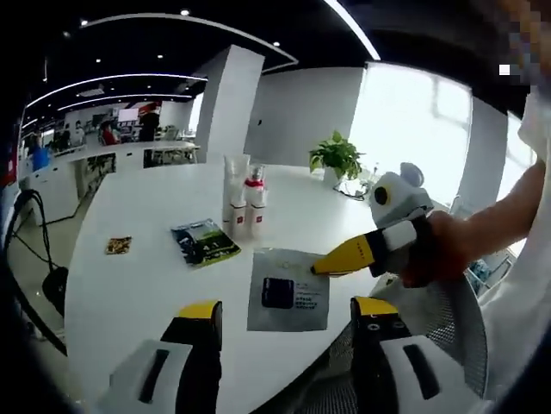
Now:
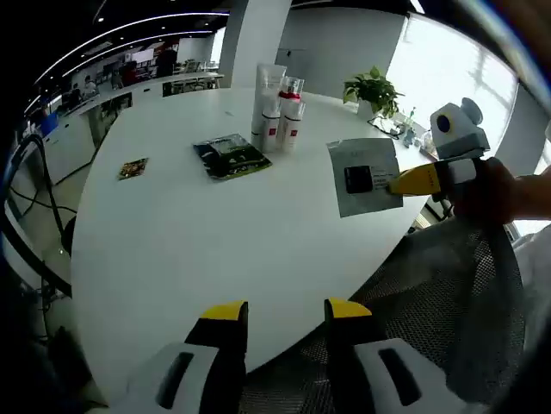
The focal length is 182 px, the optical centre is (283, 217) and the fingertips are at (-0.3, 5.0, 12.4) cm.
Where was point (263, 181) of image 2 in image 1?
[233, 268]
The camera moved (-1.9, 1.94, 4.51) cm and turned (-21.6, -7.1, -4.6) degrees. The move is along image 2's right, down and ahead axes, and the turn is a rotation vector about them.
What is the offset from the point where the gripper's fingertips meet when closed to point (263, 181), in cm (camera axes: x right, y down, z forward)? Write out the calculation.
Same point in image 1: (233, 268)
Lens distortion: too large to triangulate
Depth ≈ 29.5 cm
Right of the camera ≈ -3.4 cm
Down from the camera ≈ -5.9 cm
From the fingertips = (right, down, depth) - fingertips = (-3.4, -5.9, 29.5) - (-0.3, 5.0, 12.4) = (-3.1, -10.9, 17.1) cm
Would closing now pinch that exact spot? no
